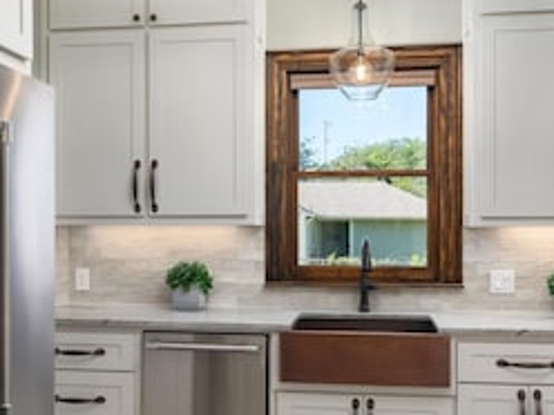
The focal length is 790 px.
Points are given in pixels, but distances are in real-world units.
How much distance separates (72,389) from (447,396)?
1616 millimetres

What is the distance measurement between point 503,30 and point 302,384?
5.84 feet

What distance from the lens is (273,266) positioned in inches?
157

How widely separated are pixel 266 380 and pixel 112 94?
1.51 meters

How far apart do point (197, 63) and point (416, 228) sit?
134 centimetres

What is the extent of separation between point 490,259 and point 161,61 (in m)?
1.83

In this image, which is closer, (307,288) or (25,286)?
(25,286)

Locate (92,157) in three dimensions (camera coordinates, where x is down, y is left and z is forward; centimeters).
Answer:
(-24, 88, 371)

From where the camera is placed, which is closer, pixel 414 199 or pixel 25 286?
pixel 25 286

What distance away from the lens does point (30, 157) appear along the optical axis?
77.8 inches

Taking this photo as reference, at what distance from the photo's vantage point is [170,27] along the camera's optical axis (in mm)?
3692

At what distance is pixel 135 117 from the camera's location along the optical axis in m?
3.70

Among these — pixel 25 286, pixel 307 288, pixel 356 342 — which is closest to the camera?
pixel 25 286

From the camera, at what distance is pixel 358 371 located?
10.8 ft

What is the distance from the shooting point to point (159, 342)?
11.1ft

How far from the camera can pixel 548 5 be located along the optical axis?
11.6 ft

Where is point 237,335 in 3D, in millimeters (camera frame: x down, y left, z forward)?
(553, 172, 3379)

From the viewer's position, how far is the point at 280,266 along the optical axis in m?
3.98

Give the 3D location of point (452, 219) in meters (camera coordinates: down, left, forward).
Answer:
(0.06, -0.84, 3.90)

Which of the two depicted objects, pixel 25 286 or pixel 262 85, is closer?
pixel 25 286

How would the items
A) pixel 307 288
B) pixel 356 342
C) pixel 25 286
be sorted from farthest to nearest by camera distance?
pixel 307 288, pixel 356 342, pixel 25 286

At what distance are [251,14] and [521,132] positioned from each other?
1.32m

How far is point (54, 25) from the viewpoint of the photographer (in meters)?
3.76
